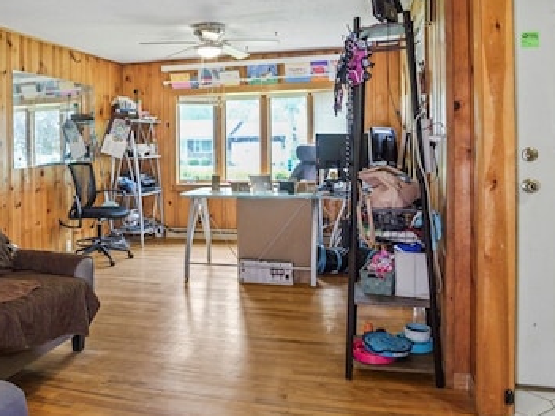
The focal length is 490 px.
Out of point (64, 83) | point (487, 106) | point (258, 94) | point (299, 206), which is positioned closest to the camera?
point (487, 106)

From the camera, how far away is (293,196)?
166 inches

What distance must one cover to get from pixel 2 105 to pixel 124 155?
179 centimetres

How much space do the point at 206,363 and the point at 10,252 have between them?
4.44ft

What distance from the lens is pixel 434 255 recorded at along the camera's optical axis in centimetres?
261

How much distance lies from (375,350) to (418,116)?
53.1 inches

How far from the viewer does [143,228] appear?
590cm

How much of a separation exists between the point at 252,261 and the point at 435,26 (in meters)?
2.47

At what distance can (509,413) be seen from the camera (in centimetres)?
231

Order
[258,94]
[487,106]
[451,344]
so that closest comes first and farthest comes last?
[487,106], [451,344], [258,94]

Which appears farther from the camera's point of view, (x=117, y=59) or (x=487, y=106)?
(x=117, y=59)

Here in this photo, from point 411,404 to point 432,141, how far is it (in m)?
1.31

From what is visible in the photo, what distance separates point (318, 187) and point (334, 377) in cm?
225

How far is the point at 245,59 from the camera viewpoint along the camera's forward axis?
6.17 meters

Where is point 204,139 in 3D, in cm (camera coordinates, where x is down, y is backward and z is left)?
(-93, -656, 100)

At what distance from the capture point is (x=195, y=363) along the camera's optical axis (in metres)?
2.72

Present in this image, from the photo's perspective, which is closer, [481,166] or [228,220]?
[481,166]

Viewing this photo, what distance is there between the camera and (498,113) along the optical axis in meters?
2.17

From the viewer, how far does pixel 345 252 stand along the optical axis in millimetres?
4934

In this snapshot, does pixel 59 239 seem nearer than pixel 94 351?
No

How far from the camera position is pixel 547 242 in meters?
2.47

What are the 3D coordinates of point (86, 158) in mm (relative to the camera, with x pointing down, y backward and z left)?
(-586, -5631, 2303)

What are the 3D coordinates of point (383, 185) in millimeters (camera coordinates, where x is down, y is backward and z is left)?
(-124, -2678, -529)
